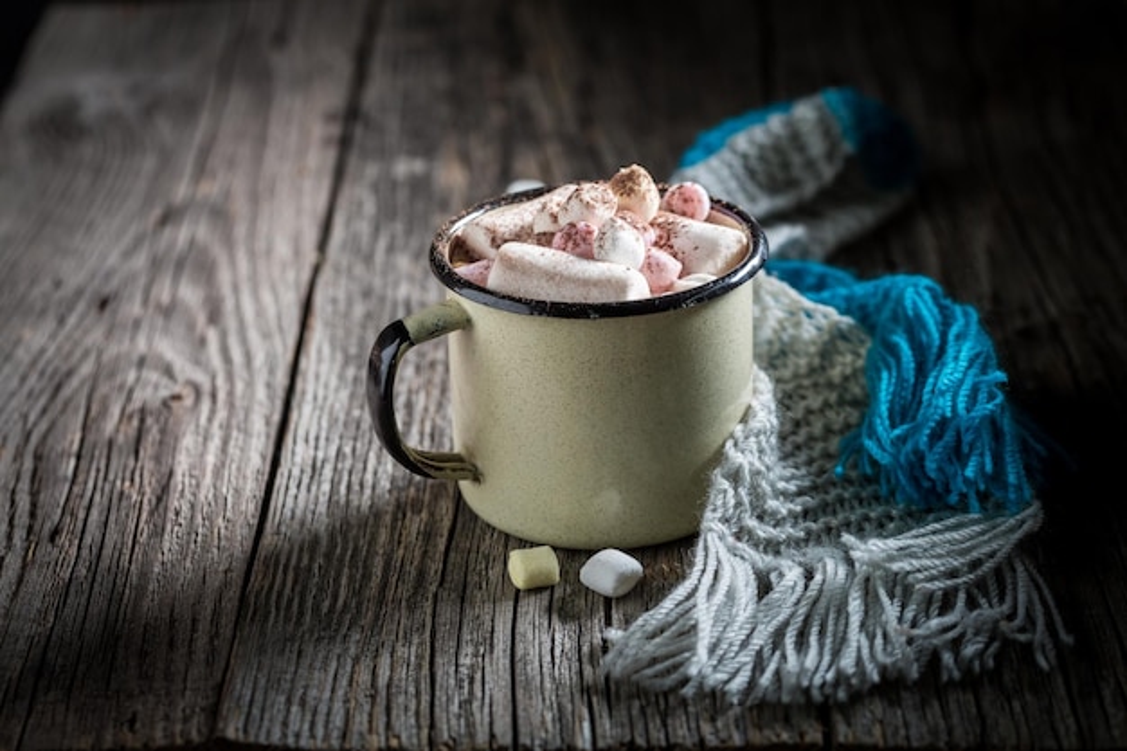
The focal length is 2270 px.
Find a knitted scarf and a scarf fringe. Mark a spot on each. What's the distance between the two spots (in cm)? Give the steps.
Knitted scarf: at (847, 451), depth ≈ 65.8 cm
Scarf fringe: at (841, 613), depth ≈ 59.8 cm
Offset in the image plane ≈ 4.2 cm
Depth offset = 65.8 - 59.8 = 6.0 cm
Distance = sqrt(offset in the image plane^2 + depth offset^2) = sqrt(4.2^2 + 6.0^2) = 7.3 cm
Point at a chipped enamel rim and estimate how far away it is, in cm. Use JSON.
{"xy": [593, 307], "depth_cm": 59.6}
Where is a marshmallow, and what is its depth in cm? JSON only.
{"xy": [562, 276], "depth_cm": 60.7}
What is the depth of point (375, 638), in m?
0.606
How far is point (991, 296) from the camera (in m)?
0.795
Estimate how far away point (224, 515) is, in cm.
67.0
